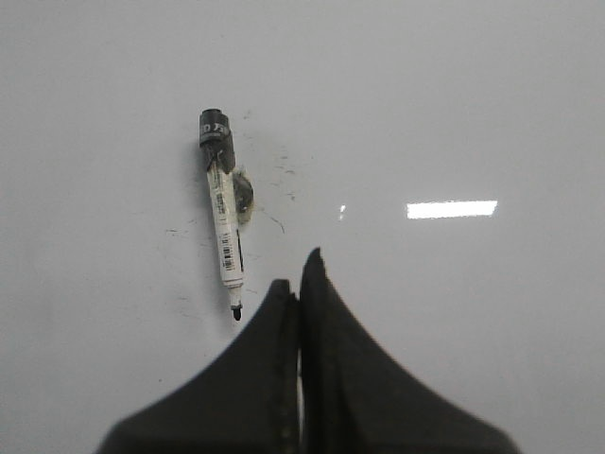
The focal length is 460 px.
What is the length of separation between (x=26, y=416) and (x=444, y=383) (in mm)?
280

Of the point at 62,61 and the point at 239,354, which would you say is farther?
the point at 62,61

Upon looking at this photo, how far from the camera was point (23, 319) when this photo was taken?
0.321 meters

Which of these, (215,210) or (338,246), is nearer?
(215,210)

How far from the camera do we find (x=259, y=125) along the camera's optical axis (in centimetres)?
34.0

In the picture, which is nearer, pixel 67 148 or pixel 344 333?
pixel 344 333

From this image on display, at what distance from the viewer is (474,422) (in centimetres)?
6.3

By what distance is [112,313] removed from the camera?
32.1 centimetres

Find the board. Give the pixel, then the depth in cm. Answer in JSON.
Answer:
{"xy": [454, 114], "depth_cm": 33.7}

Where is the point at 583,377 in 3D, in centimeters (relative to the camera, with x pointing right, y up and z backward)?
(18.6, -11.4, -31.0)

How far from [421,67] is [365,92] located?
0.147 ft

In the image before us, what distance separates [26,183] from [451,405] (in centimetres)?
34.9

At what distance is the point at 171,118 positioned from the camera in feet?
1.115

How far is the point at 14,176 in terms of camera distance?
0.336 metres

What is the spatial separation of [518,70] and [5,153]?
377 mm

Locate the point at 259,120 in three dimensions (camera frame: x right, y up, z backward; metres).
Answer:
(-0.032, 0.063, -0.340)

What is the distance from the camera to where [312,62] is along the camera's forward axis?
34.4 centimetres

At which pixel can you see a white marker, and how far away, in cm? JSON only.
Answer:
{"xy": [225, 228], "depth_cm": 28.1}

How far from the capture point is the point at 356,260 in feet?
1.070
